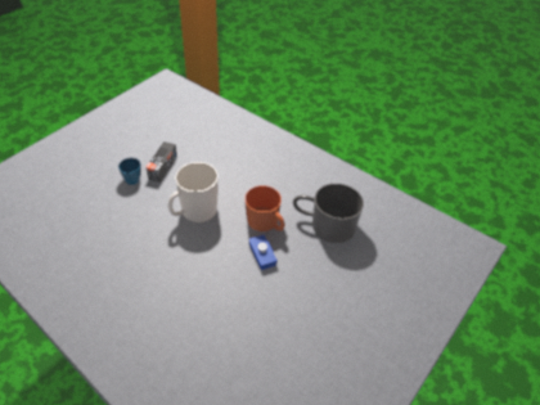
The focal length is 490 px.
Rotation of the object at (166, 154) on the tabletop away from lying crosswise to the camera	74 degrees
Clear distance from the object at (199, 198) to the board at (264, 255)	9.9 centimetres
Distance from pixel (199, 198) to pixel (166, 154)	19.2 centimetres
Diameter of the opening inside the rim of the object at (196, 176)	8.1 centimetres
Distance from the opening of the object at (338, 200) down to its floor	7.2 centimetres
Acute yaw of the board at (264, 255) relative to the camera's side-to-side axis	67 degrees
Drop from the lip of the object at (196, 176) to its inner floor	9.3 centimetres
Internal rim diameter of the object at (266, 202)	7.0 centimetres
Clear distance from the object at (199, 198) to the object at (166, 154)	7.8 centimetres
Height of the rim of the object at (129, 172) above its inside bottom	4.3 centimetres
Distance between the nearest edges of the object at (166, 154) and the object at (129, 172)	0.9 centimetres
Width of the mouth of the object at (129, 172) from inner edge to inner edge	4.8 centimetres
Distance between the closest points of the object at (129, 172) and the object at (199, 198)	11.2 centimetres
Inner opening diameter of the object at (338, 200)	9.0 centimetres
